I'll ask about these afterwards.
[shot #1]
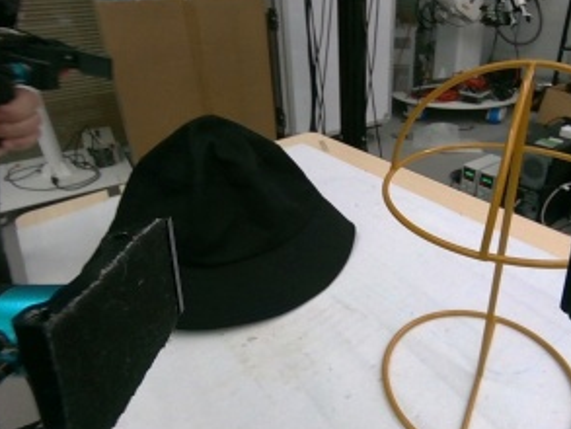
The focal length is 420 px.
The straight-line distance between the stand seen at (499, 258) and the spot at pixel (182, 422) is 0.9 ft.
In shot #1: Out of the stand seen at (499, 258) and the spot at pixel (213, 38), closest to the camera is the stand seen at (499, 258).
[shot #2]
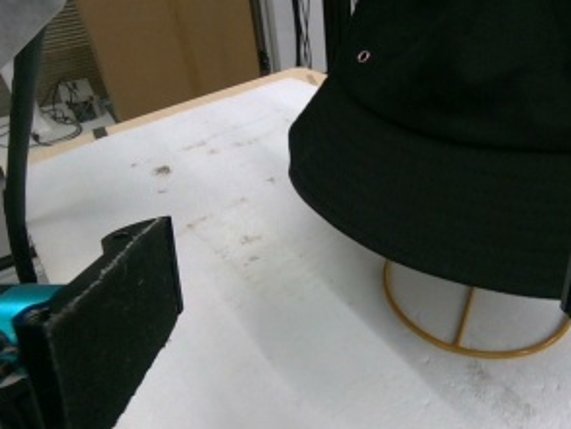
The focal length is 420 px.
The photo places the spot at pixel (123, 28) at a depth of 6.4 ft.
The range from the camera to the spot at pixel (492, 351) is 1.0 ft.
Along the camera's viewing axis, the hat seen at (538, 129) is 0.6 ft out.
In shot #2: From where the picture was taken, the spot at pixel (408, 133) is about 0.7 ft away.
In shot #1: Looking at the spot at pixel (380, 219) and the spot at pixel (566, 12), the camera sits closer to the spot at pixel (380, 219).
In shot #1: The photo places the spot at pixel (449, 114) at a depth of 10.6 ft.
